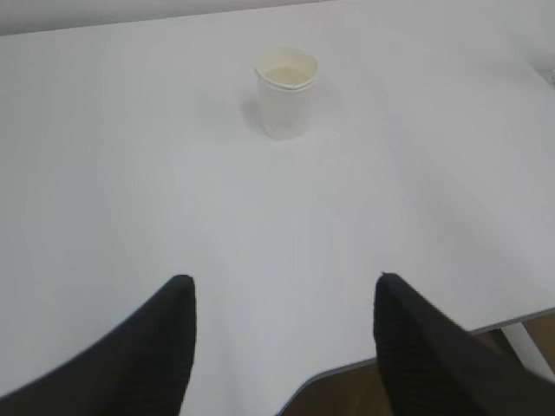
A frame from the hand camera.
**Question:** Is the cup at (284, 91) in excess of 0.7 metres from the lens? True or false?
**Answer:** false

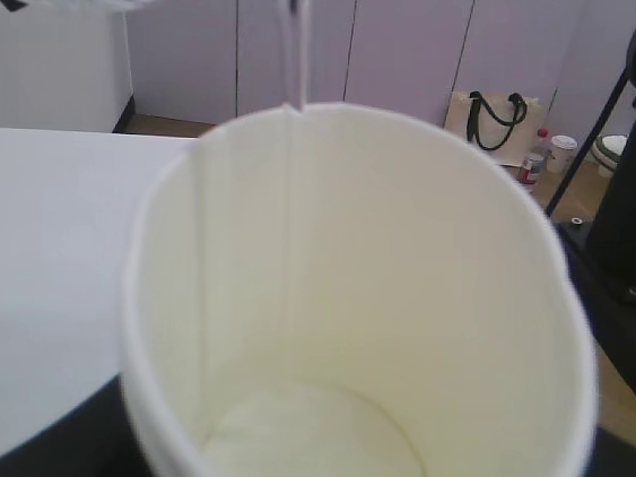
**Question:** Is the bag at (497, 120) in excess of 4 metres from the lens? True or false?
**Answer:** false

